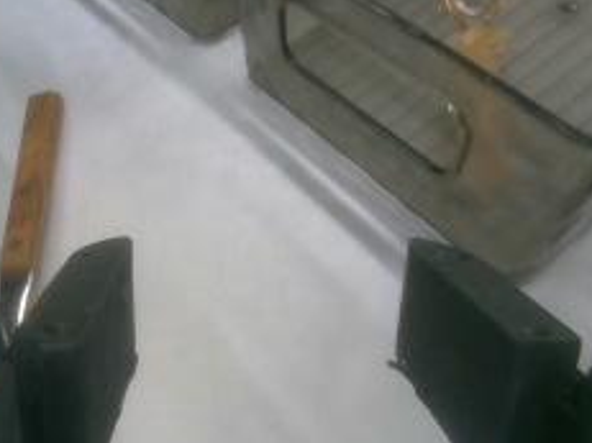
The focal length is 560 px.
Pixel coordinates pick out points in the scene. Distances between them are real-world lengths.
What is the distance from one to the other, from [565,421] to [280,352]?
12.4 centimetres

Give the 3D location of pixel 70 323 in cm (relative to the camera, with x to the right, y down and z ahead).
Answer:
(-2.9, 1.3, 6.8)

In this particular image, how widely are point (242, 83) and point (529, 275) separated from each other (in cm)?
14.6

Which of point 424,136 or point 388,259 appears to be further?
point 424,136

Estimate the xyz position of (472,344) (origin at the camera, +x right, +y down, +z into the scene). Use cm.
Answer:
(2.5, 1.8, 8.3)

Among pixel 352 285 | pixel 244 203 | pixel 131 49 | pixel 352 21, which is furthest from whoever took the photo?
pixel 131 49

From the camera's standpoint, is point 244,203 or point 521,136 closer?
point 521,136

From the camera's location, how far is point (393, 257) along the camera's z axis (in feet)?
0.691

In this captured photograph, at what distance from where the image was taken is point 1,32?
29.1cm

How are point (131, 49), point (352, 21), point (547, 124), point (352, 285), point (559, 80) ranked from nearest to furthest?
point (547, 124)
point (352, 21)
point (352, 285)
point (559, 80)
point (131, 49)

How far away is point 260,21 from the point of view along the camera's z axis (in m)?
0.221

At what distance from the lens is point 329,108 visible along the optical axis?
0.720 ft

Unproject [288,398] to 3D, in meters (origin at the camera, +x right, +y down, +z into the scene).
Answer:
(-0.003, 0.058, 0.183)

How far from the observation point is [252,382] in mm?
186

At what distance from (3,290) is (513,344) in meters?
0.183

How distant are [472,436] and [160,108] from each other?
0.211 m

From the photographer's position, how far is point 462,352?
8.5 centimetres

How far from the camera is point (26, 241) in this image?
0.203 metres

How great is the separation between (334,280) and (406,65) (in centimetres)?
7.8

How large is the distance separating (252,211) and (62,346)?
0.161m

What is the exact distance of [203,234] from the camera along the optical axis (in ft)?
0.714

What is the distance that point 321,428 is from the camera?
7.00 inches

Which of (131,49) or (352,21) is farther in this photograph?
(131,49)
